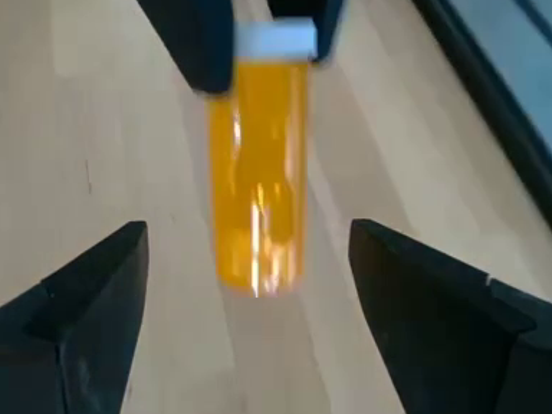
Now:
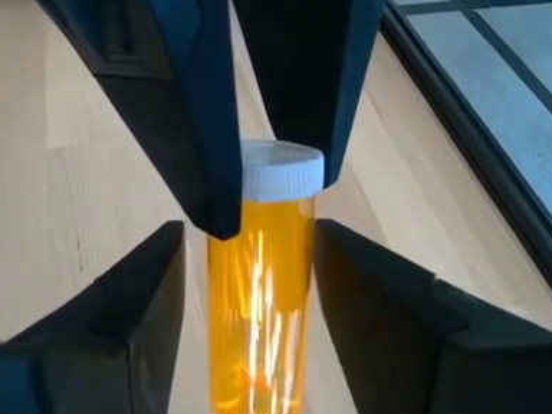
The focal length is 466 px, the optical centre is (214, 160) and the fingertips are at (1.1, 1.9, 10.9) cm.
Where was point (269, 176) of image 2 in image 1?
[261, 39]
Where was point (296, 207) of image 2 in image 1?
[288, 74]
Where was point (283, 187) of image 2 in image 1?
[275, 48]
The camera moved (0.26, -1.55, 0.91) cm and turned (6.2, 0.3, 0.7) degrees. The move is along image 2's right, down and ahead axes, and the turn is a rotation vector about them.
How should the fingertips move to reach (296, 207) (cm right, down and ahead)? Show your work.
In image 1: (288, 74)
Lens distortion: small
With the camera's turn undone = (288, 74) rotated by (-6.2, -0.3, -0.7) degrees = (284, 125)
Parallax in y = 125 - 207 = -82 px
Pixels from centre = 125 - 160 = -35 px
Depth = (focal length × move down - pixels from centre × move ahead) / parallax = (466 × (-1.55) - (-35) × 0.91) / (-82) = (-722.3 - (-31.85)) / (-82) = -690.45 / (-82) = 8.4 cm
Right of the camera = (x - centre x) × depth / focal length = (296 - 214) × 8.4 / 466 = 1.5 cm
Down from the camera = (y - centre y) × depth / focal length = (207 - 160) × 8.4 / 466 = 0.8 cm
From the fingertips = (right, down, depth) - fingertips = (1.5, 0.8, 8.4) - (1.1, 1.9, 10.9) = (0.4, -1.1, -2.5) cm
If I closed now, would that point be between the fingertips? no
